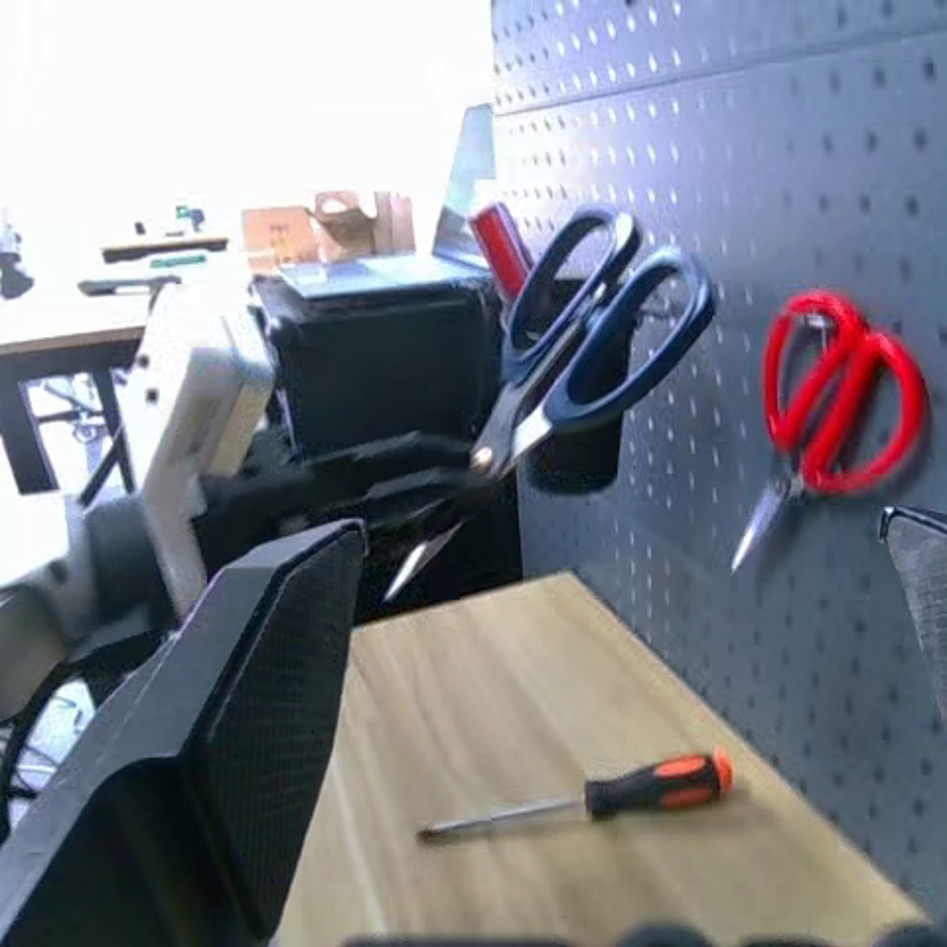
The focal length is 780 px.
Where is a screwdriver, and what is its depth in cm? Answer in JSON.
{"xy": [701, 778], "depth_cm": 43.7}
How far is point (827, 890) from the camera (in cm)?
37.7
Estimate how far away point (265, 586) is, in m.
0.080
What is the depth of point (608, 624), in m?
0.580
